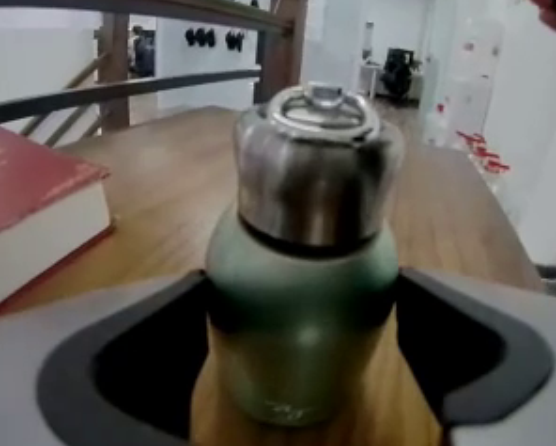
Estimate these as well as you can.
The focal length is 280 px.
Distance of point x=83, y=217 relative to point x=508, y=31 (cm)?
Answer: Around 236.5 cm
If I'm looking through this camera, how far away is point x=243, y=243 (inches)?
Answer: Around 3.6 in
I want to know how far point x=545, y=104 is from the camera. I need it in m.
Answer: Around 0.910 m
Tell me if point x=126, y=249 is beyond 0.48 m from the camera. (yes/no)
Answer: No
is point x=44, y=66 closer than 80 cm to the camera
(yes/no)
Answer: No
